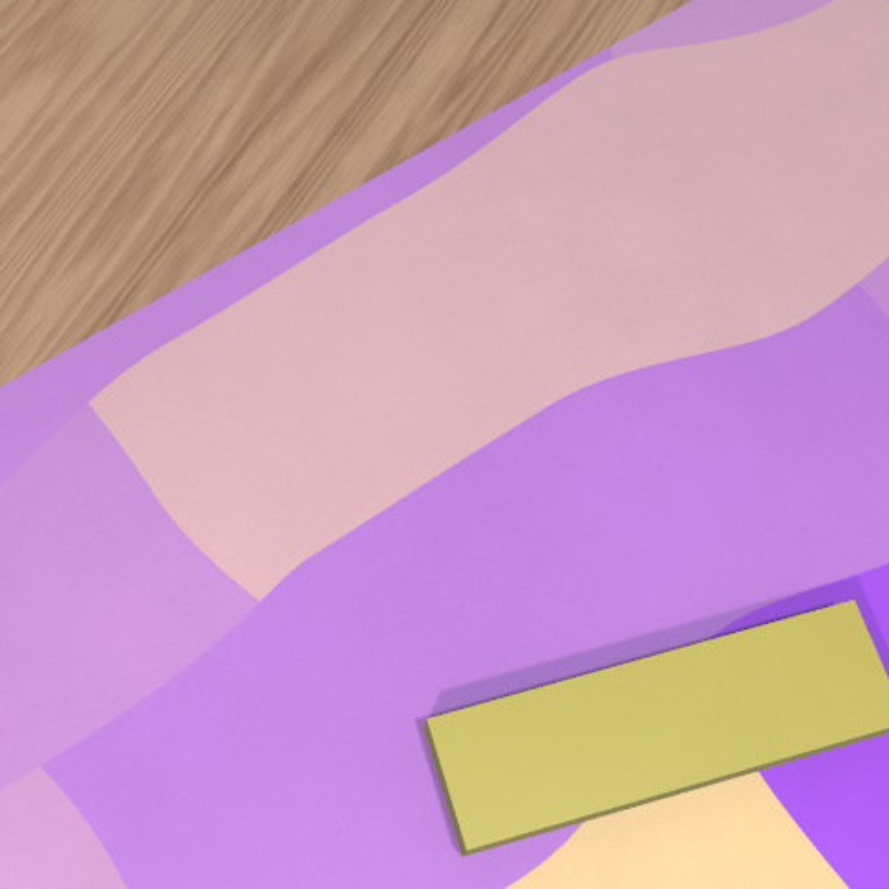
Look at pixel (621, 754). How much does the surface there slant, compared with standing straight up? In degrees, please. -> About 90°.
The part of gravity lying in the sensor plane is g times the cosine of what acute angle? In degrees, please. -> About 67°.
